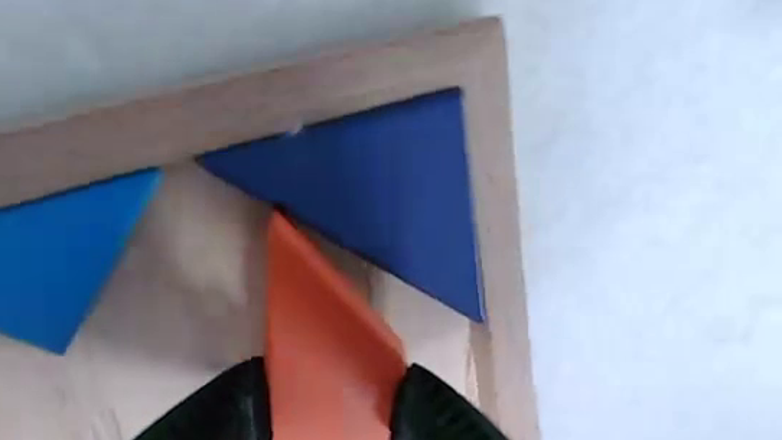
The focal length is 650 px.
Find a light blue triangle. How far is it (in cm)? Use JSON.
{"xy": [19, 256], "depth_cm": 10.8}
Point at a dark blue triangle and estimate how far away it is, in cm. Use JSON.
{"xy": [378, 192], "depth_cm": 12.1}
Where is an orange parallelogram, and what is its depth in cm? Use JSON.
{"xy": [321, 309], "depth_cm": 12.1}
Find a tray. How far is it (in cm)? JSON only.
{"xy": [293, 91], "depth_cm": 11.2}
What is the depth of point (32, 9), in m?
0.10
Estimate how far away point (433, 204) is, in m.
0.12
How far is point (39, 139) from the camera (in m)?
0.10
